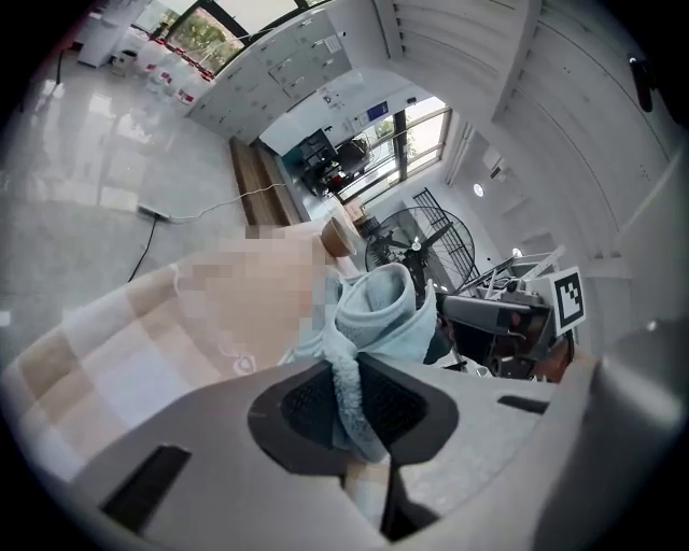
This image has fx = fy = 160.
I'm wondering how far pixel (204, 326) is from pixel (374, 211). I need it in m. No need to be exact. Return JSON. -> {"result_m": 6.4}
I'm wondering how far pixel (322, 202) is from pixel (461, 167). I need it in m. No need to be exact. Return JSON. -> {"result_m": 5.6}
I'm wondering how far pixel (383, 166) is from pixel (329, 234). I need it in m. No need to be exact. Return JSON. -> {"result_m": 5.5}
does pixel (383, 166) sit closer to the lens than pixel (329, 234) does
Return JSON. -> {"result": false}
